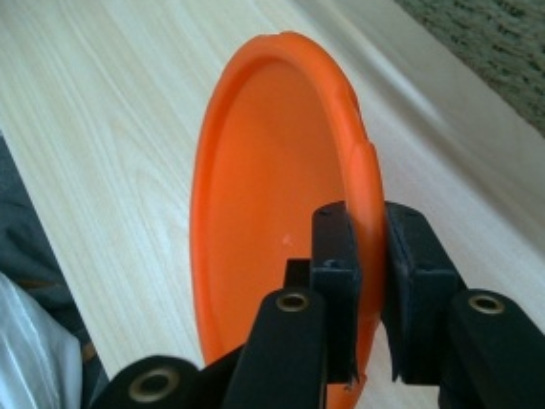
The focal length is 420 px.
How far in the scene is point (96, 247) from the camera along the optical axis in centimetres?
25.6

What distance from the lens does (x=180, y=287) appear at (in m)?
0.23

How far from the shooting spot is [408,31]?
22.5 cm

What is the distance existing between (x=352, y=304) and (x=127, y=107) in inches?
9.63

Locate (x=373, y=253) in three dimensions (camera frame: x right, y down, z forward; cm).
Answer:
(2.2, 1.0, 8.6)

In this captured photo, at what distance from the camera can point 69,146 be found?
11.23 inches

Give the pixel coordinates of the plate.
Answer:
(270, 176)

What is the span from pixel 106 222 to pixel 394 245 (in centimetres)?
21.5

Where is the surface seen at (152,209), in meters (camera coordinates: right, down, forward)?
(-0.068, 0.003, 0.250)

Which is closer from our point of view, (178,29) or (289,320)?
(289,320)

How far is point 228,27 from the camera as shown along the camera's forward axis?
270 mm

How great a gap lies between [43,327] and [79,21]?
231 millimetres

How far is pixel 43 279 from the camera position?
14.56 inches

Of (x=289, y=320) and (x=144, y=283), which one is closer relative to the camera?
(x=289, y=320)

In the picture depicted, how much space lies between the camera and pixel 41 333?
1.105ft

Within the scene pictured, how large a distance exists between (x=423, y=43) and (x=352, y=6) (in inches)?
1.97

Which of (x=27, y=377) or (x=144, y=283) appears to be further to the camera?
(x=27, y=377)

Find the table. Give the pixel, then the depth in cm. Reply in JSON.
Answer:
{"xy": [111, 90], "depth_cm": 28.7}

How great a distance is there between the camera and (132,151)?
10.51 inches
